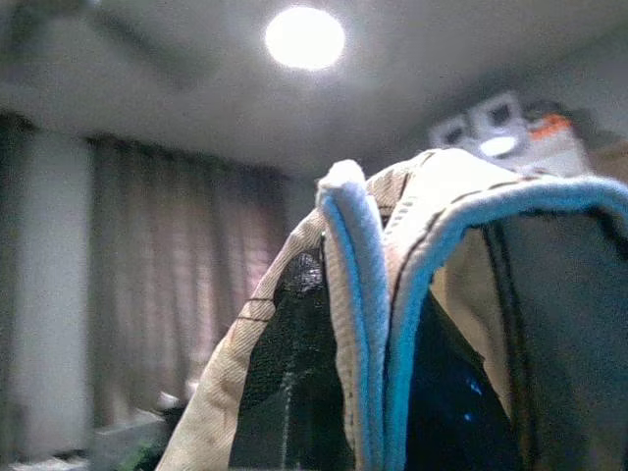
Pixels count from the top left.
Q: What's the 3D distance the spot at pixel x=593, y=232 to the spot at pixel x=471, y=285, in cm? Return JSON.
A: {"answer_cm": 2.7}
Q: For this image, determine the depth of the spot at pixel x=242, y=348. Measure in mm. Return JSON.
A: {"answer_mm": 100}
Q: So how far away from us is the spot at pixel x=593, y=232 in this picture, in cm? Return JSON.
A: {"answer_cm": 6.4}
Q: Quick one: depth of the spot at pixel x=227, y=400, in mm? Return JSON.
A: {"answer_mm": 99}
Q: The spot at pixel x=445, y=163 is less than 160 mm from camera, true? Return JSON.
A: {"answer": true}
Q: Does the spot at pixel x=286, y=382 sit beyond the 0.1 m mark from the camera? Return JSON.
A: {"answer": false}
